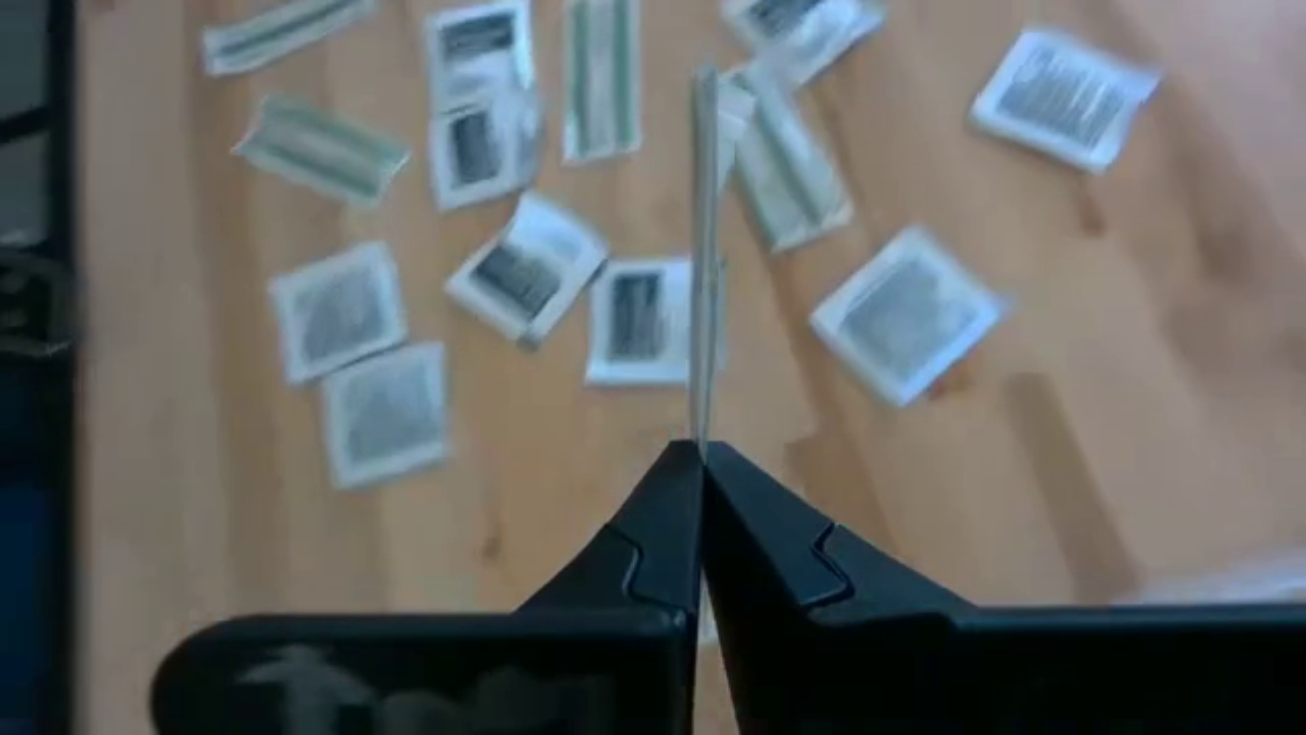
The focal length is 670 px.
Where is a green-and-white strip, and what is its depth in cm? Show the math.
Location: (315, 150)
Opposite edges: (308, 185), (335, 119)
Apparent size = sqrt((335 - 308)^2 + (185 - 119)^2) = 71 px
Actual size: about 3.6 cm
Depth = focal length * actual size / apparent size = 670 * 3.6 / 71 = 34.0 cm
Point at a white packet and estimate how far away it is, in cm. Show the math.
Location: (1058, 103)
Opposite edges: (998, 71), (1132, 126)
Apparent size = sqrt((1132 - 998)^2 + (126 - 71)^2) = 145 px
Actual size: about 5.6 cm
Depth = focal length * actual size / apparent size = 670 * 5.6 / 145 = 25.9 cm
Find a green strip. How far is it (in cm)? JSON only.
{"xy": [582, 121], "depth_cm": 30.3}
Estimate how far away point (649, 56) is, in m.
0.307
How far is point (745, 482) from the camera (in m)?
0.088
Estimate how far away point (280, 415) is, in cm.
28.9
